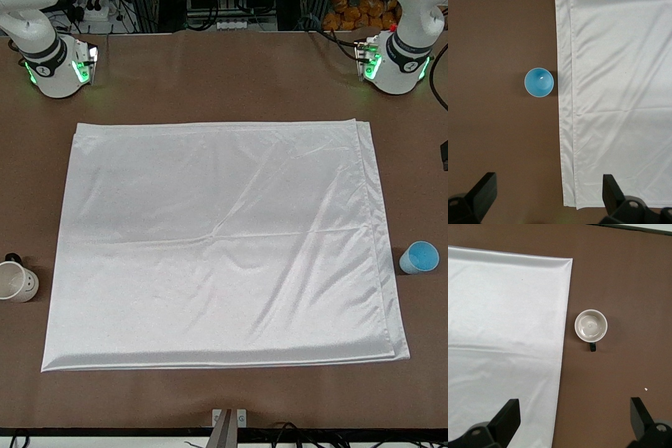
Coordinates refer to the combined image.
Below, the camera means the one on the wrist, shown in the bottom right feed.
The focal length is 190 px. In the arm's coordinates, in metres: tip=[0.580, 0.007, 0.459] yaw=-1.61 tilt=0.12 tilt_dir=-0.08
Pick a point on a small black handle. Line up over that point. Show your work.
Small black handle: at (592, 346)
Spot straight below the gripper: (582, 350)
Offset right in the image ≈ 0.031 m
Offset up in the image ≈ 0.012 m
Image right, in the arm's axes = (cos(yaw), sin(yaw)) = (cos(-1.61), sin(-1.61)) = (-0.039, -0.999)
Image up, in the arm's axes = (-sin(yaw), cos(yaw)) = (0.999, -0.039)
Move = offset right × image right + offset up × image up = 0.031 × (-0.039, -0.999) + 0.012 × (0.999, -0.039) = (0.011, -0.031) m
New position = tip + move = (0.580, 0.007) + (0.011, -0.031) = (0.591, -0.024) m
Distance to move = √(0.011² + (-0.031)²) = 0.033 m
Lined up before moving (within 0.02 m)? 0.033 ≥ 0.02, so no
